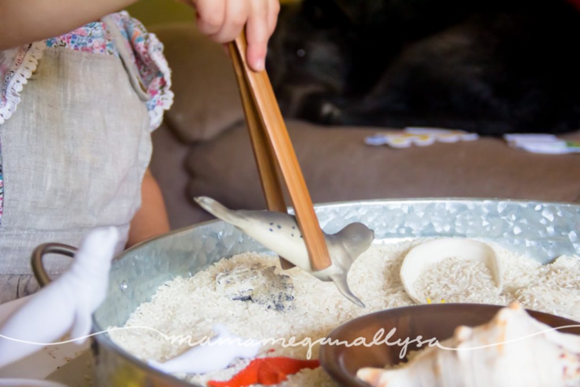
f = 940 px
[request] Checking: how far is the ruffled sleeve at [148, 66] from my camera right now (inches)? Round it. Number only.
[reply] 35
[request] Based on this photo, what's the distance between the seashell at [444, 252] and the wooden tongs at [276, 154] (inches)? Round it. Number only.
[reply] 7
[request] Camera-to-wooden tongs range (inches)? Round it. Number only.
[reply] 21
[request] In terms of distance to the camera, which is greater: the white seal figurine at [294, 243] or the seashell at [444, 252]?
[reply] seashell
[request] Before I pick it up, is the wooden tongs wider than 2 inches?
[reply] no
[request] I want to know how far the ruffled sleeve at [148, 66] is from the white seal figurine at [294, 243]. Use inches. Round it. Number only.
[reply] 15
